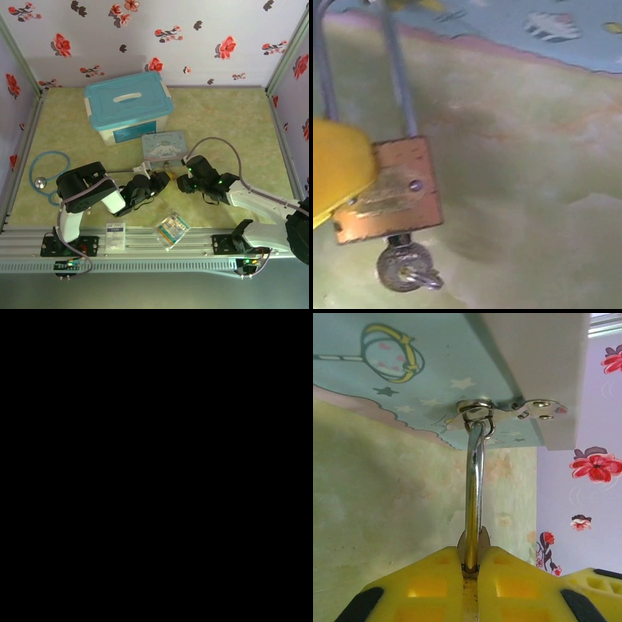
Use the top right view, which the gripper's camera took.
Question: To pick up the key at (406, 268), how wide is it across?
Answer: 16 millimetres

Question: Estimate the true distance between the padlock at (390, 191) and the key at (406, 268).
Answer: 22 millimetres

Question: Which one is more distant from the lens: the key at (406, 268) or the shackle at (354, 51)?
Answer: the shackle

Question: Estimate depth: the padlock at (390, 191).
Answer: 124 millimetres

